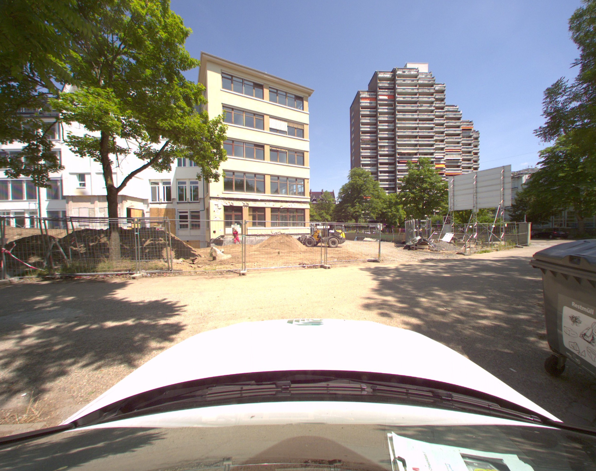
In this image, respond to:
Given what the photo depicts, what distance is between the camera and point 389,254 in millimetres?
15653

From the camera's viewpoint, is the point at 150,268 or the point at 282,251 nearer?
the point at 150,268

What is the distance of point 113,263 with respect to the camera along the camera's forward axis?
8384 millimetres

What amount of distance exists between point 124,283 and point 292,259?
7664 millimetres

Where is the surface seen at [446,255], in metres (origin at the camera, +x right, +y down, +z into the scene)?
(8.86, 1.30, 13.72)

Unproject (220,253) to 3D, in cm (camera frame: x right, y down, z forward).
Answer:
(-472, 110, 1285)

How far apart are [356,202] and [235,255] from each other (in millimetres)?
31249

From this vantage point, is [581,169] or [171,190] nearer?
[581,169]

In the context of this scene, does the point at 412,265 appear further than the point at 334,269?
Yes

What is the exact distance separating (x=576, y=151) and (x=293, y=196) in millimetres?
26293

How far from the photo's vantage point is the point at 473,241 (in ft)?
66.6

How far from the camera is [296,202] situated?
30935 millimetres

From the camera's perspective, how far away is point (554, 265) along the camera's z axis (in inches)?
86.8

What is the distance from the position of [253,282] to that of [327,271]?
10.3ft

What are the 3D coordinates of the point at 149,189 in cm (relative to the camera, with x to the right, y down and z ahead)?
(-2113, -608, 3077)

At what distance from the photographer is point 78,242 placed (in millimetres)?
10887

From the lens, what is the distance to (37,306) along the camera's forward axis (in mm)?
4780

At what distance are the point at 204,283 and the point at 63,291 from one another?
348 centimetres

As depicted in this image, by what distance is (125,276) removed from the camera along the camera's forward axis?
25.1 ft

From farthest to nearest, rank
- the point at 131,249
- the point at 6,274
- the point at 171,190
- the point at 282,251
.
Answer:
the point at 171,190, the point at 282,251, the point at 131,249, the point at 6,274

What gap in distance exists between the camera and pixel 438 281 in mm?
6884

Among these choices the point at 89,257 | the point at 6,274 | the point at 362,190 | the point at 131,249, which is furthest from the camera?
the point at 362,190

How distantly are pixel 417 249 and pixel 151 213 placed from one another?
3297 centimetres
